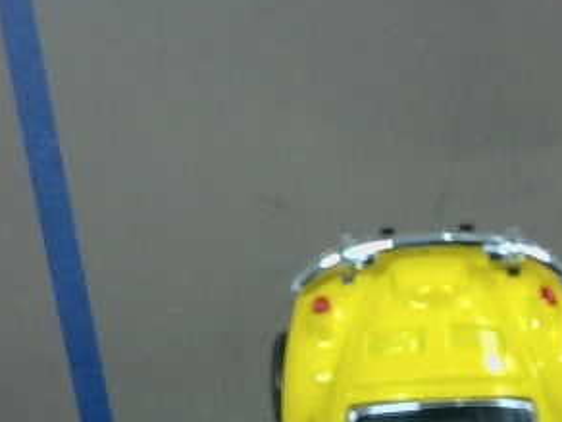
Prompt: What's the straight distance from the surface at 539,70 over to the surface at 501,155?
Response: 27 mm

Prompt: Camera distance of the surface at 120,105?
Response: 266 mm

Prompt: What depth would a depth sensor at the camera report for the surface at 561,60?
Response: 255 mm

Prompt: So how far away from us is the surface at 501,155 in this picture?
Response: 261 mm

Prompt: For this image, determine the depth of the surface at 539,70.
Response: 256 mm

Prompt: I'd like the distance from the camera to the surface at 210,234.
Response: 270 mm

